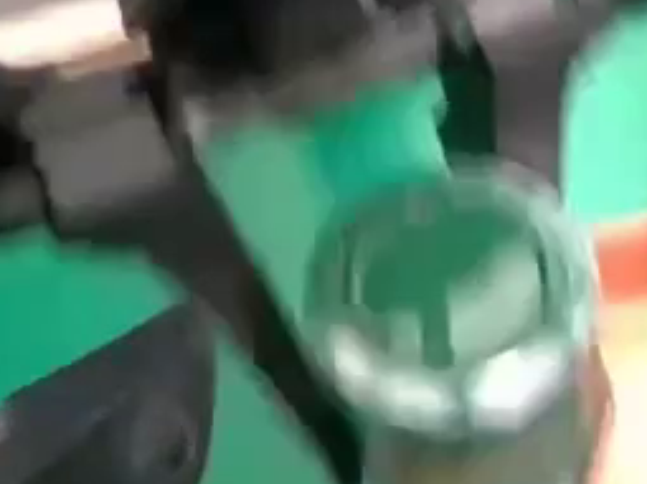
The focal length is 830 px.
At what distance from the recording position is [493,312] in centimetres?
12.5

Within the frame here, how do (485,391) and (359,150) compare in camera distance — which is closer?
(485,391)

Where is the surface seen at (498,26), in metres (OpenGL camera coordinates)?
(0.034, 0.042, -0.155)

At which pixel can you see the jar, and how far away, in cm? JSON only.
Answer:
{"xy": [442, 333], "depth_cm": 12.4}

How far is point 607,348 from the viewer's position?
1.209ft

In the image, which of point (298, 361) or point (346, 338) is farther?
point (298, 361)

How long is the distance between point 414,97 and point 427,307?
39.7 cm

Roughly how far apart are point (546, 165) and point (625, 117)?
1.060ft

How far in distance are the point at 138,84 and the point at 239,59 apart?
0.066ft

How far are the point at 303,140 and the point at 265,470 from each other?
0.689ft

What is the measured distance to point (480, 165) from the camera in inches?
6.75

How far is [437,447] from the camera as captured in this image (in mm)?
128

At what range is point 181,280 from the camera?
0.498ft

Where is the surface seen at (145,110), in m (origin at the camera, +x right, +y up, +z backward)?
(-0.031, 0.023, -0.148)

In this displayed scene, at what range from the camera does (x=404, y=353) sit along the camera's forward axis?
0.407ft

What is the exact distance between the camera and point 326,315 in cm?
12.8

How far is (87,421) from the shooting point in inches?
2.94

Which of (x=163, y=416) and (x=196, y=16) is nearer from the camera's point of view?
(x=163, y=416)
